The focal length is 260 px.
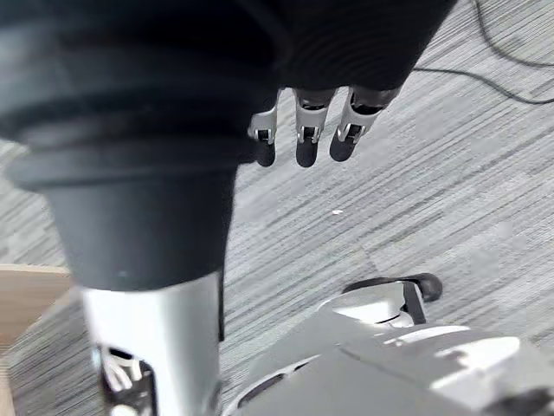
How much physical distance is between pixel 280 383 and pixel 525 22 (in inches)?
36.64

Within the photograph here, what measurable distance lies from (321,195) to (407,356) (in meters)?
0.48

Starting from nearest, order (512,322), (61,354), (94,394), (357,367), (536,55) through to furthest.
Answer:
1. (357,367)
2. (512,322)
3. (536,55)
4. (94,394)
5. (61,354)

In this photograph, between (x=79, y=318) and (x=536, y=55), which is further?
(x=79, y=318)

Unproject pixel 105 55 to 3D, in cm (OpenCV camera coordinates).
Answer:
(-2.2, -2.2, 3.5)

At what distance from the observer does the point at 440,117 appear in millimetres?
608

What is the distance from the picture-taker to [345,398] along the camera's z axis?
6.72 inches

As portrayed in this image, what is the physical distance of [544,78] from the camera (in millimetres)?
565

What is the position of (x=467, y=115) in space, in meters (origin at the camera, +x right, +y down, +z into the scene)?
(0.453, -0.233, 0.594)

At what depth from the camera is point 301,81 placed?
2.50 inches

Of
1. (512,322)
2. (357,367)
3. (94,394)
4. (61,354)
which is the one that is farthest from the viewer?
(61,354)

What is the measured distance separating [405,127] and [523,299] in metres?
0.44

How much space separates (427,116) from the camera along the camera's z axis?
615mm

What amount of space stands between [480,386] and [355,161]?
1.753ft

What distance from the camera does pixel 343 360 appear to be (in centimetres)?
20.1

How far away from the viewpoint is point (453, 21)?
25.13 inches

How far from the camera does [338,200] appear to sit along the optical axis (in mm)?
636

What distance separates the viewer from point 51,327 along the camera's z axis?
0.77 m

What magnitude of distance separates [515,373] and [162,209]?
0.27 m

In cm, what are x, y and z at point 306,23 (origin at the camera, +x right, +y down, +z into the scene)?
(0.6, -3.4, 4.6)

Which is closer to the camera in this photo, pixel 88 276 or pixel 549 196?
pixel 88 276

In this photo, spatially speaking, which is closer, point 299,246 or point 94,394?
point 299,246

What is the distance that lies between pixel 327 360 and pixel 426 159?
56.1 centimetres
